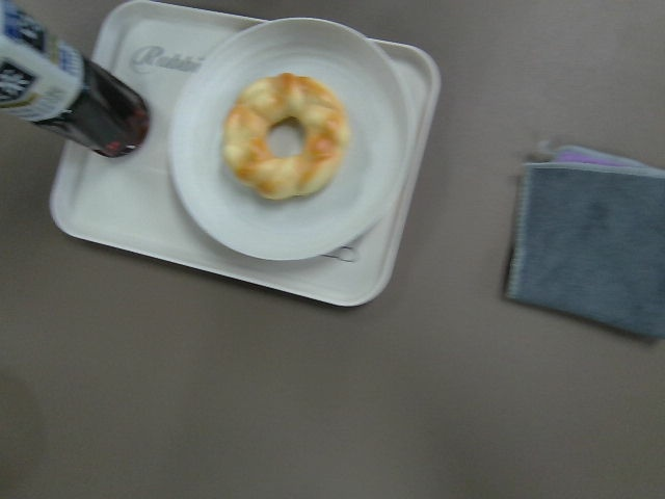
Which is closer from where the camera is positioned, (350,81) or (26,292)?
(350,81)

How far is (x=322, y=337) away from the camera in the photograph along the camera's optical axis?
1.281ft

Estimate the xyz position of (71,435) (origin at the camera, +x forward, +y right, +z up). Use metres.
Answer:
(0.410, -0.225, -0.160)

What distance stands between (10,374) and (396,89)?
412mm

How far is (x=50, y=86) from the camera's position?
1.027ft

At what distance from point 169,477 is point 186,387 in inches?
2.93

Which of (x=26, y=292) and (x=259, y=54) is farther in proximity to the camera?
(x=26, y=292)

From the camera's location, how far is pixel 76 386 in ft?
1.356

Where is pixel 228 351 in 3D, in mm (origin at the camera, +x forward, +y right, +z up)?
(399, -88, -86)

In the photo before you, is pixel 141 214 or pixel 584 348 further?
pixel 141 214

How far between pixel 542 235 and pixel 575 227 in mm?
24

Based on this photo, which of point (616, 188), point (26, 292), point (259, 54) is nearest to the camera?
point (616, 188)

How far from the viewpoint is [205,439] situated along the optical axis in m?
0.395

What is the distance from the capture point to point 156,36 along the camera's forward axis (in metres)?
0.432

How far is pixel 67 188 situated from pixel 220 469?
0.903 feet

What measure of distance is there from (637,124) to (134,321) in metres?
0.441

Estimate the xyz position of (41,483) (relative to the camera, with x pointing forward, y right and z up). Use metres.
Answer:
(0.409, -0.251, -0.202)

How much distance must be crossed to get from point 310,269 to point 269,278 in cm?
3.4

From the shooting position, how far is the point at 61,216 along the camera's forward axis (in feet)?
1.375

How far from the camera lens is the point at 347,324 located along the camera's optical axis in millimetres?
389

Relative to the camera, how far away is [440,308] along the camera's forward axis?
38.1 cm

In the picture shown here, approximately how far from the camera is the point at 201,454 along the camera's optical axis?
1.294 ft

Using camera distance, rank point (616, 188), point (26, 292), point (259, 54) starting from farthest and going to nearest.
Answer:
point (26, 292)
point (259, 54)
point (616, 188)
